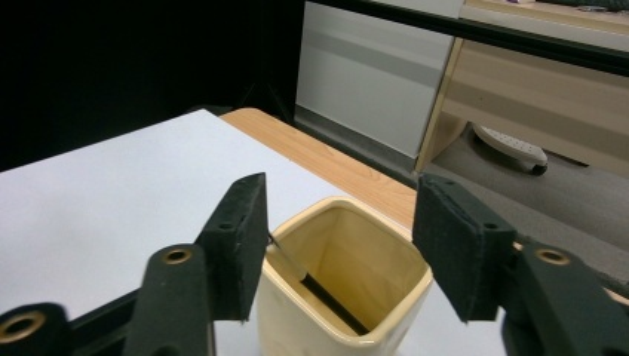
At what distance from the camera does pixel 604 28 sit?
0.89 meters

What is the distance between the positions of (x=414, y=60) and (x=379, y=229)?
123.6 centimetres

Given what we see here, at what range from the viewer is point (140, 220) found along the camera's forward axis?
0.33 m

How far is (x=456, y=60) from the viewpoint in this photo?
1.20 m

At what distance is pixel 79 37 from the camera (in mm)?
824

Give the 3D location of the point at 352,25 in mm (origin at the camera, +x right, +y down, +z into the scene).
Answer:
(165, -651, 1380)

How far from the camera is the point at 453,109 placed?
1.29 meters

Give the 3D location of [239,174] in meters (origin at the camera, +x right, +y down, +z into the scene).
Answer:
(-0.093, -0.004, 0.403)

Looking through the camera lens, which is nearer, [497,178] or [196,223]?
[196,223]

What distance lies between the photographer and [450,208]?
8.0cm

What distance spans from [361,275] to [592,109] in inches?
46.47

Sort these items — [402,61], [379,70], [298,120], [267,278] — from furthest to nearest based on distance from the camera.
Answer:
[298,120]
[379,70]
[402,61]
[267,278]

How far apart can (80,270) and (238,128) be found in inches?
12.34

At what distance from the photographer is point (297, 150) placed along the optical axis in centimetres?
49.4

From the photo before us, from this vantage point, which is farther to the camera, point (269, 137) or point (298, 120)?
point (298, 120)

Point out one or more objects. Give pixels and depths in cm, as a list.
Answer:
- dark pen (316, 287): 19.2 cm
- cream square cup (349, 297): 24.5 cm

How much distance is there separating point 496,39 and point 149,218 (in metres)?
0.90

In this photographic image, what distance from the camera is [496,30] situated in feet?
2.68
